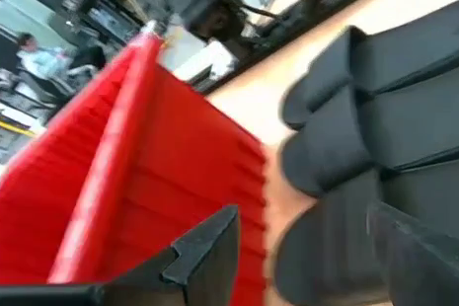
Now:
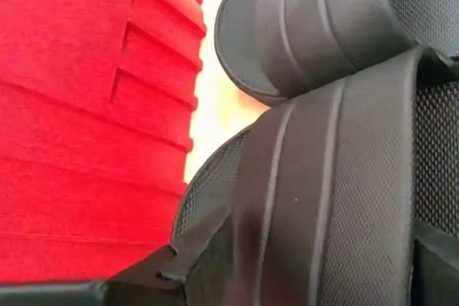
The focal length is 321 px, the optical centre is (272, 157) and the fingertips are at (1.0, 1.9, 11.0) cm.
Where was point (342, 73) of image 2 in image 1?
[350, 177]
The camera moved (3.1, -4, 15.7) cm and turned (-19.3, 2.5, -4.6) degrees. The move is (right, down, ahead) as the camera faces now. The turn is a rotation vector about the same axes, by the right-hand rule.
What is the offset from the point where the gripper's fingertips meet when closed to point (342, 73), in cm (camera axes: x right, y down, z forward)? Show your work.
Match in image 1: (350, 177)
Lens distortion: small
Corrected for the turn = (350, 177) rotated by (19.3, -2.5, 4.6) degrees = (340, 73)
Shift in x = 340 - 342 = -2 px, too small to triangulate
Estimated depth ≈ 12.4 cm
Right of the camera = (x - centre x) × depth / focal length = (342 - 272) × 12.4 / 321 = 2.7 cm
Down from the camera = (y - centre y) × depth / focal length = (73 - 157) × 12.4 / 321 = -3.2 cm
Offset = (right, down, depth) - fingertips = (2.7, -3.2, 12.4) - (1.0, 1.9, 11.0) = (1.7, -5.1, 1.4) cm
Is that point where the fingertips would close? no
